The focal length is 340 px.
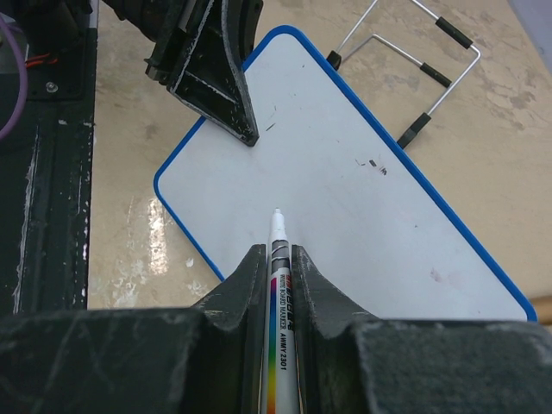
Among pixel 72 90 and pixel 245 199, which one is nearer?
pixel 245 199

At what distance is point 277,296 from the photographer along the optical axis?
0.121m

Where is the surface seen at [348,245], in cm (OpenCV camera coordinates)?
(5.4, 2.7, 27.8)

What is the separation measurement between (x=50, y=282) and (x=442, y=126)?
0.530 meters

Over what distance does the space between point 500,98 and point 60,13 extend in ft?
2.055

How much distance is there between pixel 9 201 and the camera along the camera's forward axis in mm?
376

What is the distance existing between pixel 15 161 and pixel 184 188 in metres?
0.231

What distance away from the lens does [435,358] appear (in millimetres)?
32

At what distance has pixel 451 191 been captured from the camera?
1.464ft

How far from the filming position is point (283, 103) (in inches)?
10.63

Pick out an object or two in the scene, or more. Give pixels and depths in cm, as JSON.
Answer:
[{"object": "marker", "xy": [276, 231], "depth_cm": 16.6}]

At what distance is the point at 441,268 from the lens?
0.822 feet

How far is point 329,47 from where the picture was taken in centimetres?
52.4

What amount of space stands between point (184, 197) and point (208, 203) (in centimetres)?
3.1

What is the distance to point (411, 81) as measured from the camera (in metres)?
0.513

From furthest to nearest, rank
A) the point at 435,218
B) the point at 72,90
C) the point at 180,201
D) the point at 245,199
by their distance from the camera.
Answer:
the point at 72,90 > the point at 180,201 > the point at 245,199 > the point at 435,218

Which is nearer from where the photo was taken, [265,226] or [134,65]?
[265,226]

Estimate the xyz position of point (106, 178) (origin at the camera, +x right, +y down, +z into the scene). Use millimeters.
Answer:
(-212, -40, 406)
